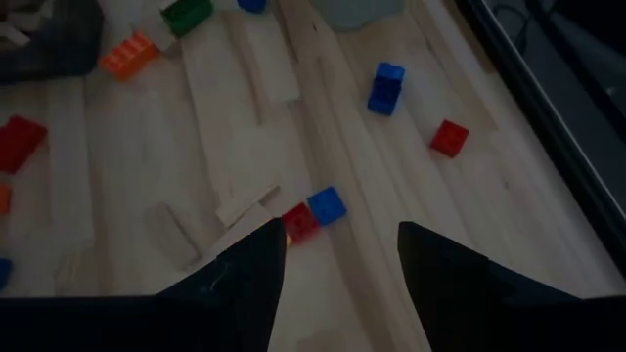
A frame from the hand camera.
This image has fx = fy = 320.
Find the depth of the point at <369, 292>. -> 32.7 centimetres.
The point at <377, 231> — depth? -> 34.7 centimetres.
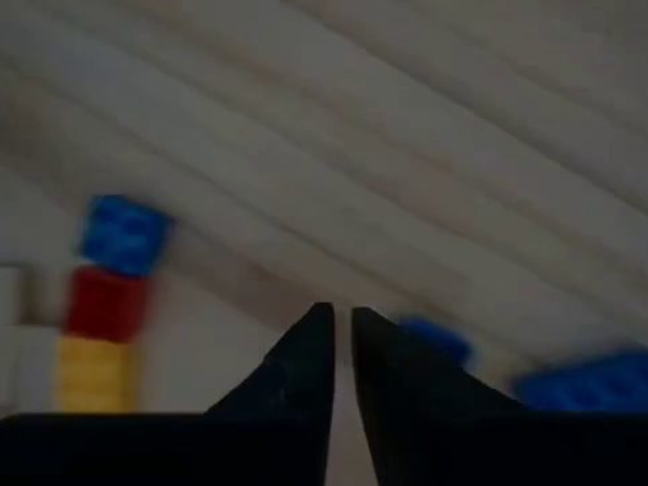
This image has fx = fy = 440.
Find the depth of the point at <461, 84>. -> 21.6 centimetres.
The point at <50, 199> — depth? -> 22.5 centimetres.
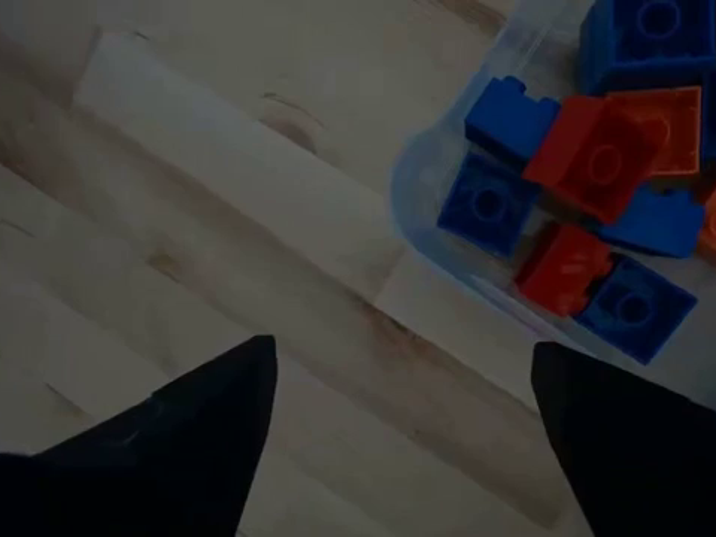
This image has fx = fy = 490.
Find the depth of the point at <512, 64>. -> 21.1 centimetres.
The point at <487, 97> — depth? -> 18.1 centimetres.
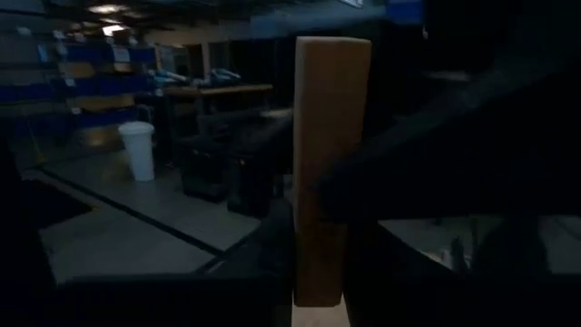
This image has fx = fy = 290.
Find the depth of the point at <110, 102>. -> 420.0 centimetres.
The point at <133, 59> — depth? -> 433.5 centimetres.
